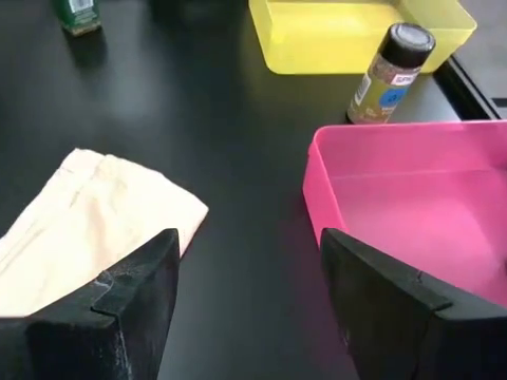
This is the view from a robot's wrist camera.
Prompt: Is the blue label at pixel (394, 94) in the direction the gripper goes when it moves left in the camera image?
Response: No.

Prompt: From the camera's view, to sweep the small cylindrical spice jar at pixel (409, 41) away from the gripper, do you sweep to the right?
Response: Yes.

